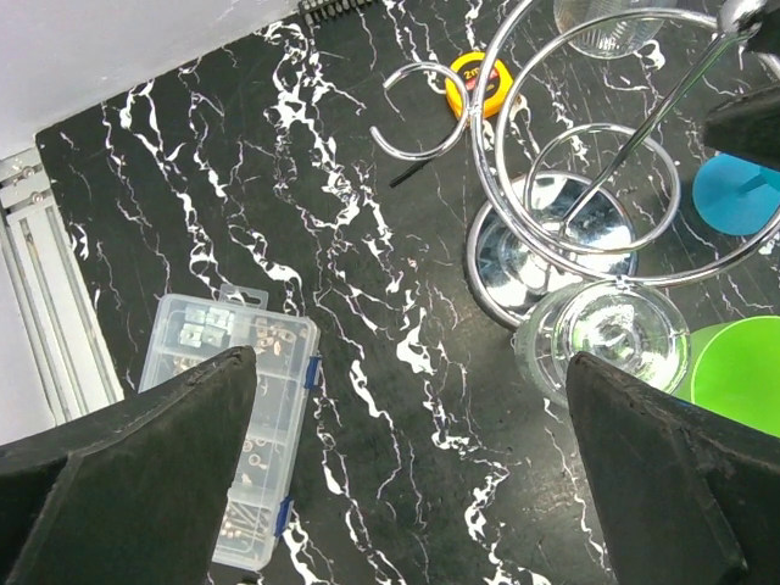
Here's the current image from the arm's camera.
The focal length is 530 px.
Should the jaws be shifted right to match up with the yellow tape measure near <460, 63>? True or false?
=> true
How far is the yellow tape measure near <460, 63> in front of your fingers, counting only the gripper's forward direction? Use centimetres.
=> 37.7 cm
